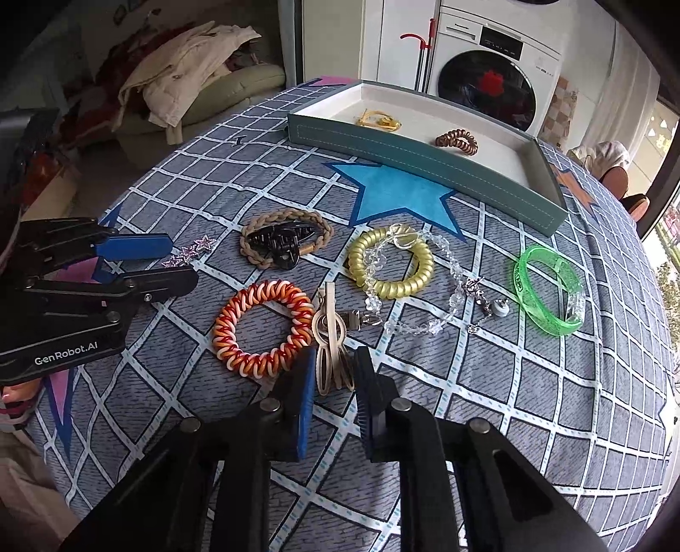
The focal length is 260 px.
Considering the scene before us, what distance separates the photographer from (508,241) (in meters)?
0.18

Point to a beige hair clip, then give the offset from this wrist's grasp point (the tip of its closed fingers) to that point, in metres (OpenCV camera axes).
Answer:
(330, 340), offset (-0.003, -0.011, -0.001)

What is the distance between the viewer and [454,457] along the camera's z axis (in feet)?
0.21

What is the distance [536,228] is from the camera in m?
0.18

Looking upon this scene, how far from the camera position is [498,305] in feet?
0.46

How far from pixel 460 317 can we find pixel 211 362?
0.14 meters

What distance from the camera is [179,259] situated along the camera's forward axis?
16.2 cm

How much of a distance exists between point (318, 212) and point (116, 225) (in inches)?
8.17

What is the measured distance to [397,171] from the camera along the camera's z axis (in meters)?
0.22

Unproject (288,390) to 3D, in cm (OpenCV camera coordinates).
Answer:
(-1.5, 3.5, 8.5)

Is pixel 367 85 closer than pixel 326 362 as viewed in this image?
No

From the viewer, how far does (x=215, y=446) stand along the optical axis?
0.202ft

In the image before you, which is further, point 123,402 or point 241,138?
point 241,138

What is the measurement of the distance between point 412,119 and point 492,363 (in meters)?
0.33

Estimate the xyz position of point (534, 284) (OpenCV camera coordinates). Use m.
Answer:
(0.153, -0.004, 0.156)

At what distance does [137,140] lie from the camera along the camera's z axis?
0.87 meters

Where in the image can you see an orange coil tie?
[262,328]

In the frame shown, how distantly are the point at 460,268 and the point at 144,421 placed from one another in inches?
8.44
